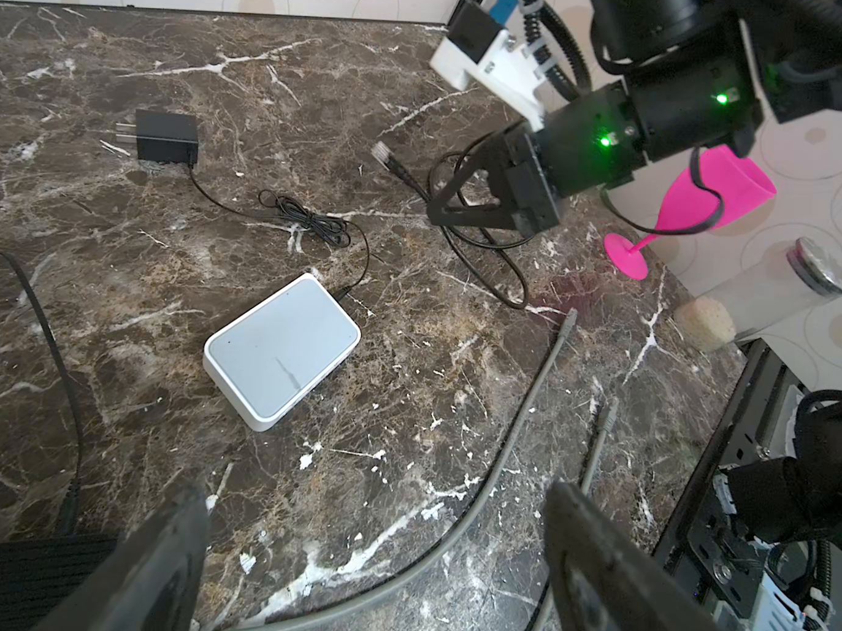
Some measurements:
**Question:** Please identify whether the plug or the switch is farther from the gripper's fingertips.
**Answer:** the plug

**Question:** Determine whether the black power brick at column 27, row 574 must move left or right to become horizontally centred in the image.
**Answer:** right

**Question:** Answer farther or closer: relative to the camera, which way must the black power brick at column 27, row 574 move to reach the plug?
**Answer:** farther

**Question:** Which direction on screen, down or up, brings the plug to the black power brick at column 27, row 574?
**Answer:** down

